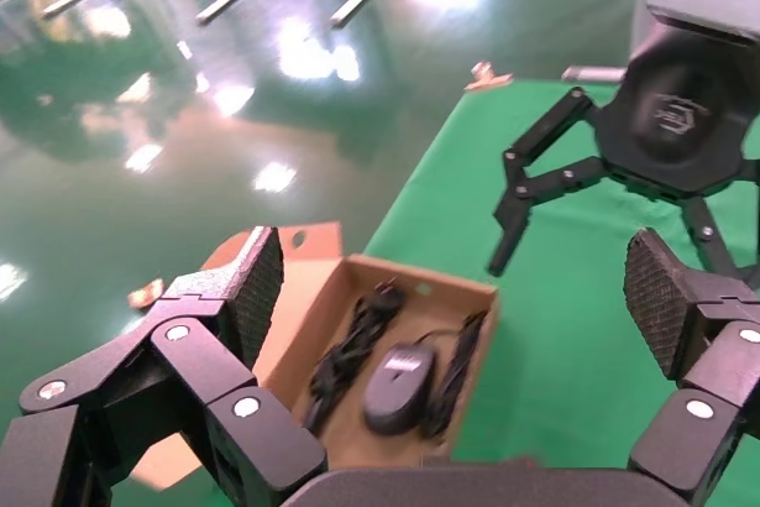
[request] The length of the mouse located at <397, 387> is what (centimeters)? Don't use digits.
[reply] Nine centimetres
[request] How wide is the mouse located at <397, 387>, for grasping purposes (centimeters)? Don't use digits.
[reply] Six centimetres
